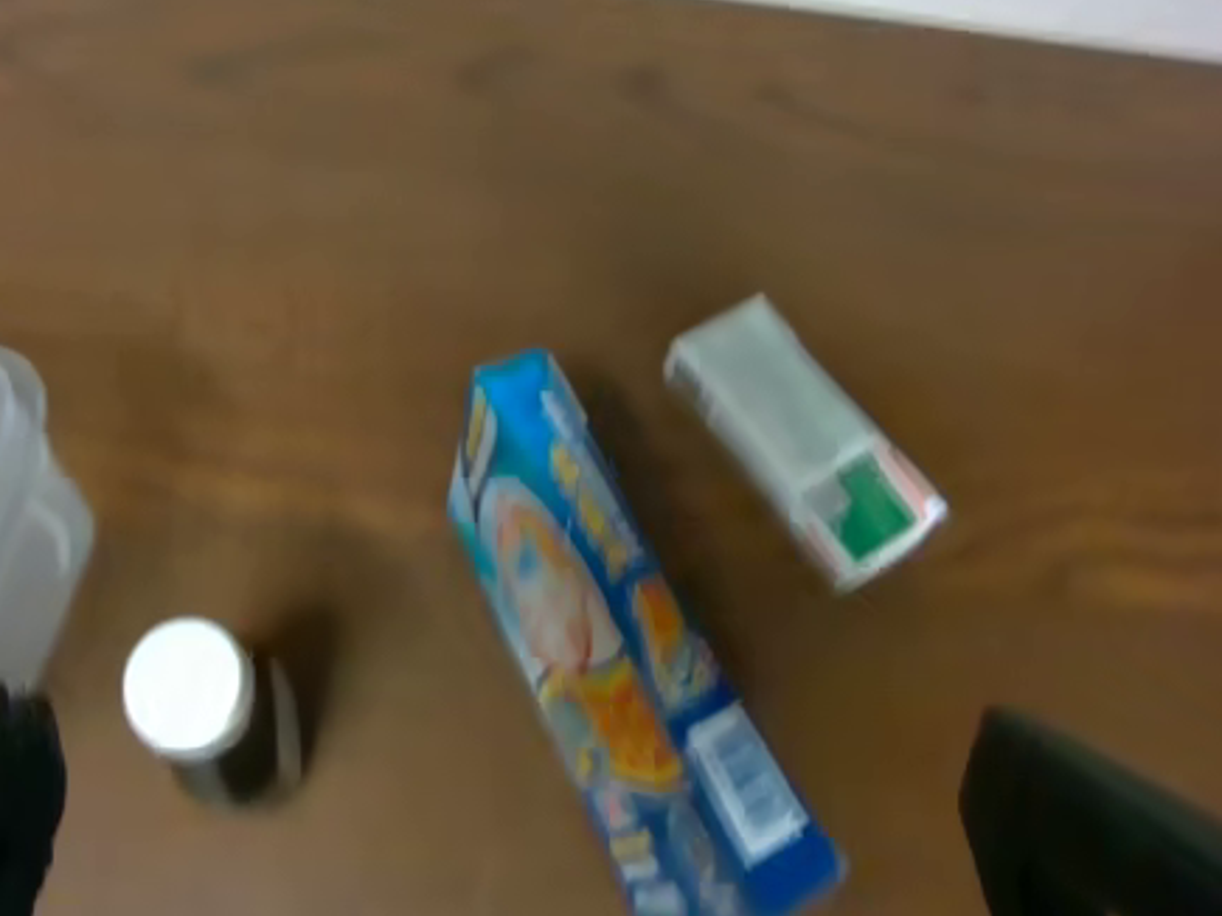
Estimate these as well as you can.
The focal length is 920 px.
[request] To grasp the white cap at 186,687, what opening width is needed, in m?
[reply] Best guess: 0.031 m.
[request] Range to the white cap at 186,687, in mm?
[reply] I'd estimate 228 mm.
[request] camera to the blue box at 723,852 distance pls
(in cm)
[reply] 23.6 cm, roughly.
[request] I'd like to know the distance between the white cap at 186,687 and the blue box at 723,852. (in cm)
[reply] 14.4 cm or so.
